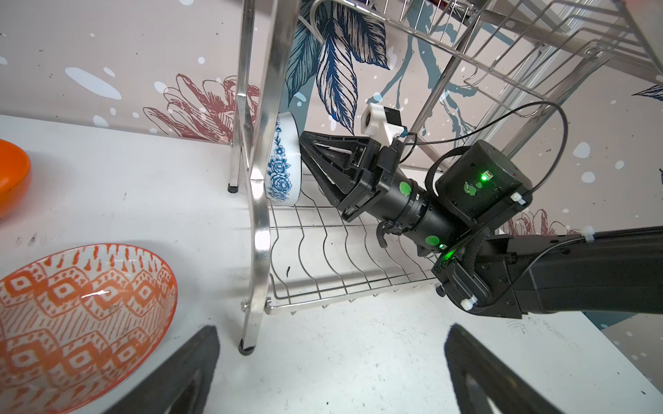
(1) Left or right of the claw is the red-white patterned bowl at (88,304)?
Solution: left
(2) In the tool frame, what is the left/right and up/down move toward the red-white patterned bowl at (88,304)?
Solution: 21.3 centimeters left, 8.1 centimeters down
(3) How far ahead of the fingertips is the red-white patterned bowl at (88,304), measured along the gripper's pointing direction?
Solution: approx. 8.8 centimeters
